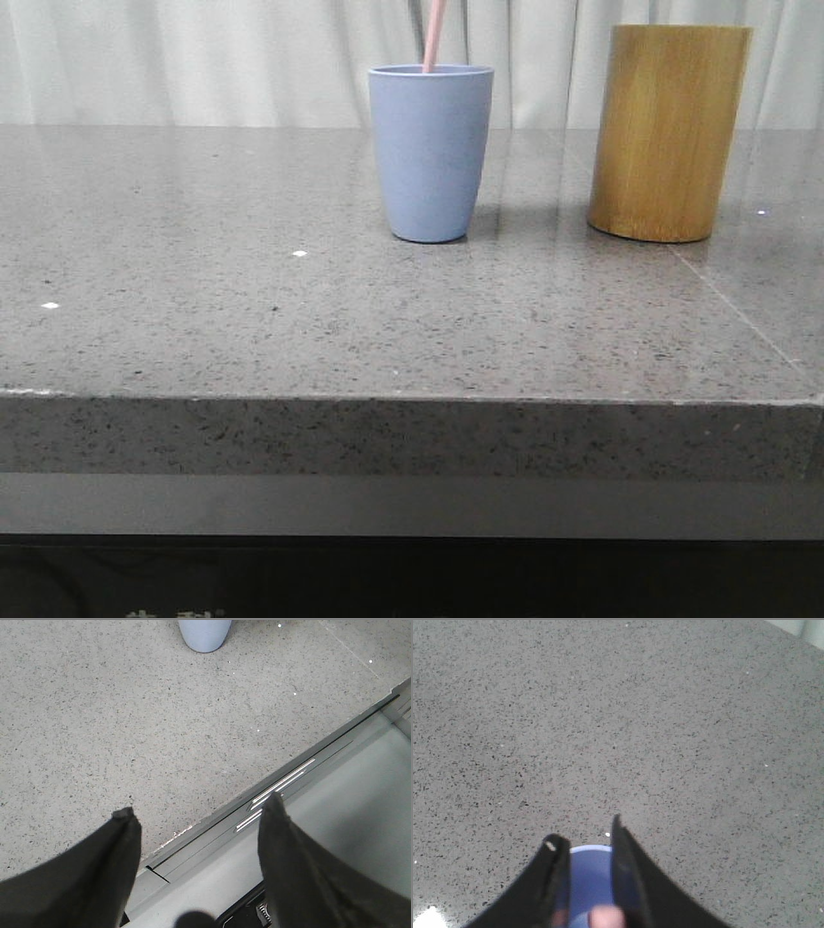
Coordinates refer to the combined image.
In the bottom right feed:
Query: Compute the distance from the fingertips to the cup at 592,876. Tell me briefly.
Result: 128 mm from the fingertips.
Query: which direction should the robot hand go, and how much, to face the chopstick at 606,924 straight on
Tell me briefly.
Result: Go 4 mm right and 12 mm down.
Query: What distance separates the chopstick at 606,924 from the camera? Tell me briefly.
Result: The depth is 107 mm.
